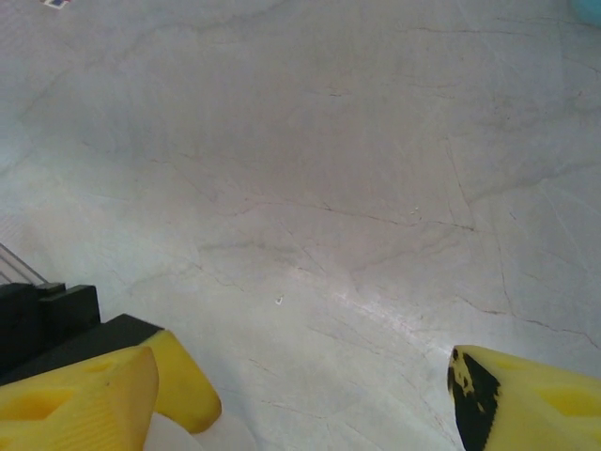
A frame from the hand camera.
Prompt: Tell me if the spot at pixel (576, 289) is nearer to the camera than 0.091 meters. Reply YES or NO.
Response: NO

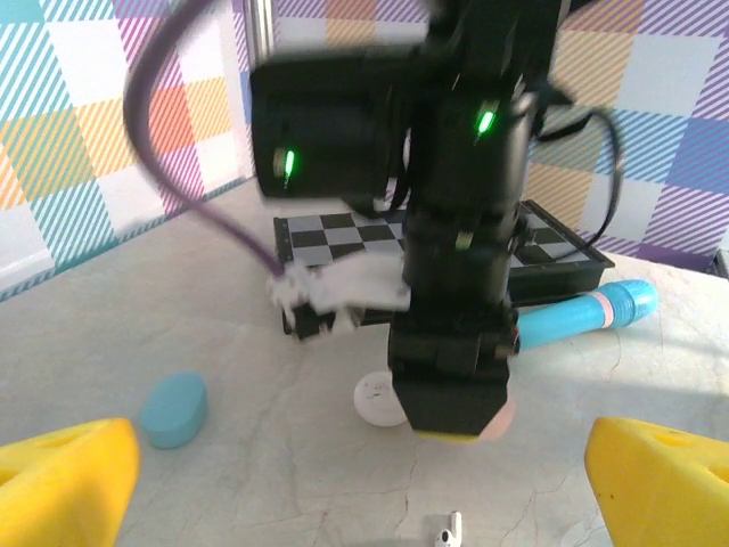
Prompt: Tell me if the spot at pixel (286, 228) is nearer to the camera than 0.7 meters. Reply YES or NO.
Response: YES

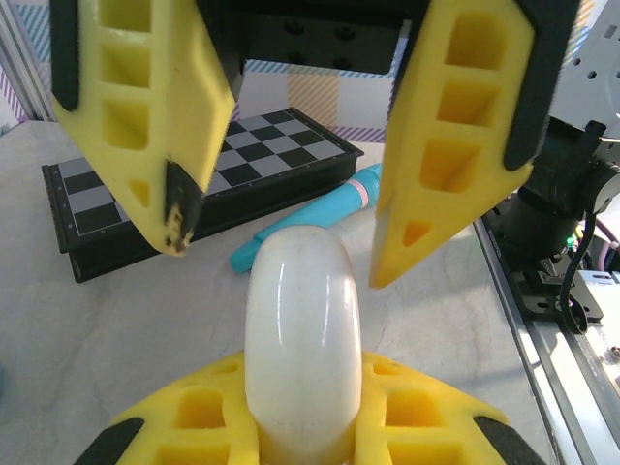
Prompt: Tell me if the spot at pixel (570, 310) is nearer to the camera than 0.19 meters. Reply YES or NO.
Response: NO

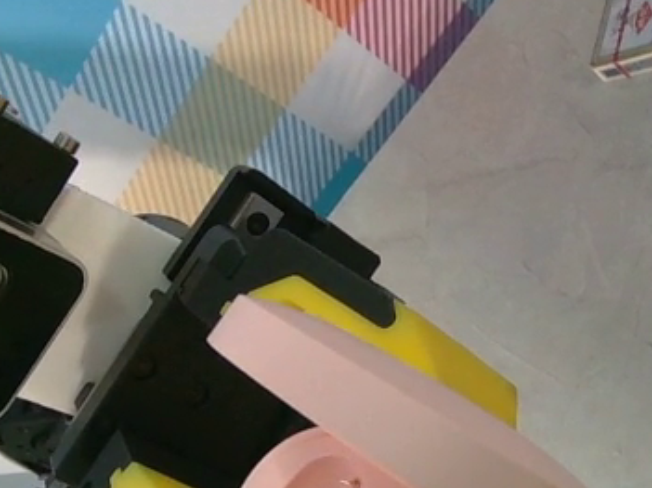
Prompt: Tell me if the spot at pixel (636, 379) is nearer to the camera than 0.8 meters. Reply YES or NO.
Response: YES

